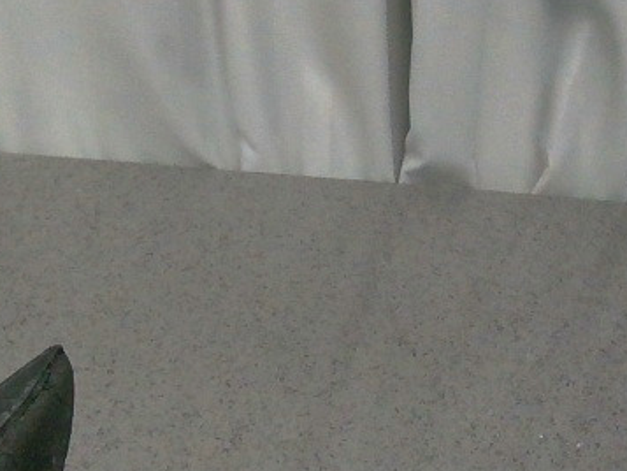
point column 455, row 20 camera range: 0.59 meters.
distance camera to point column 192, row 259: 0.58 meters.
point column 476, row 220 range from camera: 0.66 meters.
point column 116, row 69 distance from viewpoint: 0.65 meters.
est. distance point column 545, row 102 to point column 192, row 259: 0.35 meters.
